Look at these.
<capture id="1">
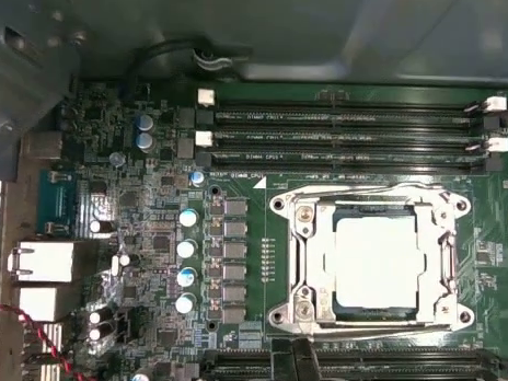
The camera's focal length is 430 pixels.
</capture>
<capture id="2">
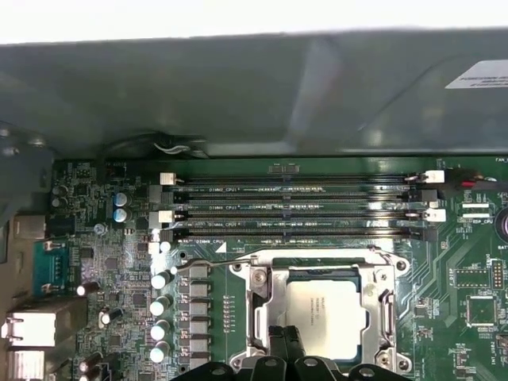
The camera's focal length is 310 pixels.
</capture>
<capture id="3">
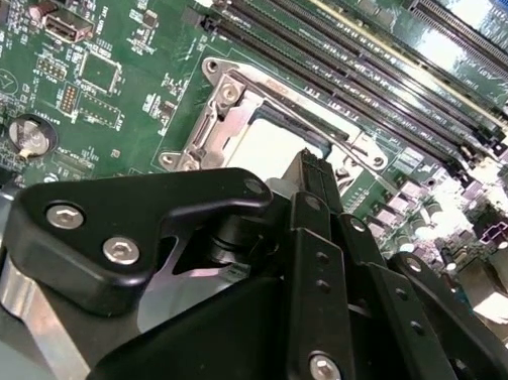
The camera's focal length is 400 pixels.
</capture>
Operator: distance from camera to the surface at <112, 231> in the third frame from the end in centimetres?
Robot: Approximately 21.9 centimetres.
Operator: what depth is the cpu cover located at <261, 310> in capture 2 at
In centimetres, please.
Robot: 17.0 centimetres or so.
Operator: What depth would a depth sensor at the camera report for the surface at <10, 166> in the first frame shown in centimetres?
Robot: Its depth is about 18.8 centimetres.
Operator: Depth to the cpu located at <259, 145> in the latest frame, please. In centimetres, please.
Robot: It's roughly 19.5 centimetres from the lens.
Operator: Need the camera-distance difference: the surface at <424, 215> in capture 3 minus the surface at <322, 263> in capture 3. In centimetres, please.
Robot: by 12.6 centimetres
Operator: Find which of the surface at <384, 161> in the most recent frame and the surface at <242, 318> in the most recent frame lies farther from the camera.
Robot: The surface at <384, 161> in the most recent frame is further away.
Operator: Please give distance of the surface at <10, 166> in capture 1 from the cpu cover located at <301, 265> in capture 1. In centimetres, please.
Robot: 13.7 centimetres or so.
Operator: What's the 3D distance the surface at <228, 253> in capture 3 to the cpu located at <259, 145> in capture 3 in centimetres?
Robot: I get 9.3 centimetres.
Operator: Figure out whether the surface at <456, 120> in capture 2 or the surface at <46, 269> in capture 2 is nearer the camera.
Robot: the surface at <456, 120> in capture 2
